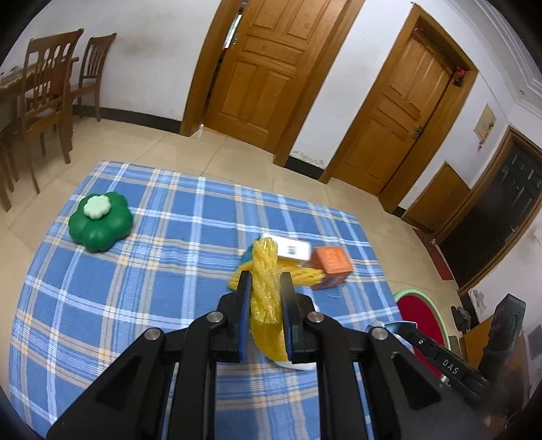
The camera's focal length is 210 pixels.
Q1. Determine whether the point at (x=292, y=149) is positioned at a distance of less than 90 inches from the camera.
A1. Yep

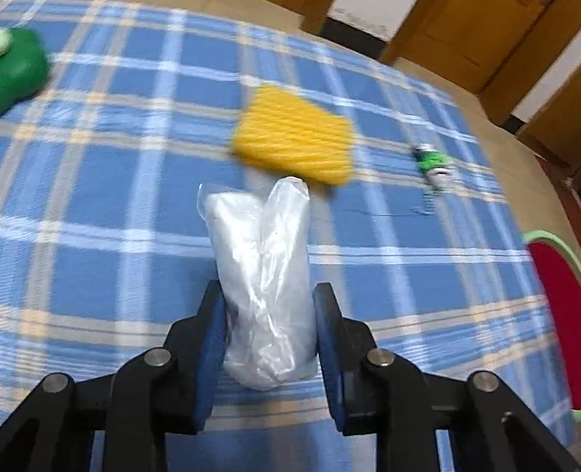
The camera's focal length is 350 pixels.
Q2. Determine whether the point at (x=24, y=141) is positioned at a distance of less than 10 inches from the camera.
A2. Yep

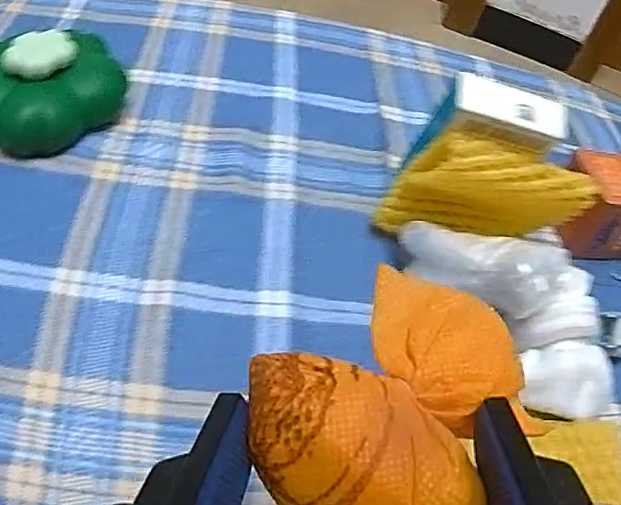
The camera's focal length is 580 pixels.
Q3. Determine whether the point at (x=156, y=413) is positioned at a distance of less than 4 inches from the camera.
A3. Nope

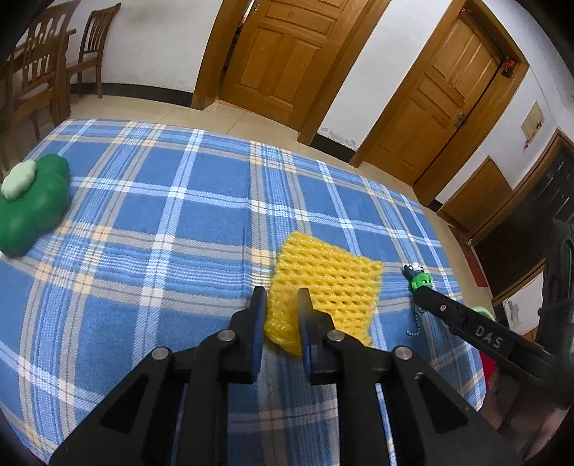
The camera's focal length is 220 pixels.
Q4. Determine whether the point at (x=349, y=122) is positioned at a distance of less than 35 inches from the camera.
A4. Nope

